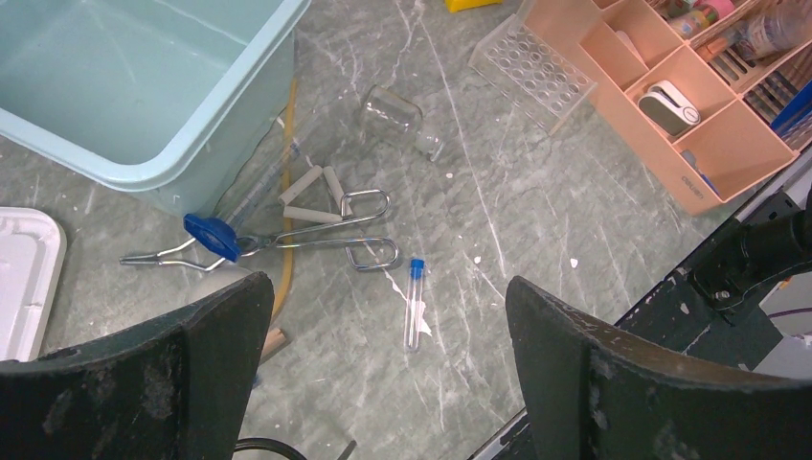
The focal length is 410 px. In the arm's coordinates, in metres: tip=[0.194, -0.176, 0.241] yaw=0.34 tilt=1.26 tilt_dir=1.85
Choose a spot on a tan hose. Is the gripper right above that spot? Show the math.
Tan hose: pixel (284, 273)
Spot straight below the gripper: (347, 345)
Error right in the image ≈ -0.060 m
Error up in the image ≈ 0.061 m
Image right, in the arm's axes = (cos(yaw), sin(yaw)) = (cos(0.34), sin(0.34)) = (0.943, 0.333)
Image up, in the arm's axes = (-sin(yaw), cos(yaw)) = (-0.333, 0.943)
Move = error right · image right + error up · image up = -0.060 · (0.943, 0.333) + 0.061 · (-0.333, 0.943) = (-0.077, 0.038) m
Goal = tip + move = (0.194, -0.176) + (-0.077, 0.038) = (0.117, -0.138) m
Length of the move = √((-0.077)² + 0.038²) = 0.086 m
Lined up (within 0.02 m)? 0.086 ≥ 0.02, so no
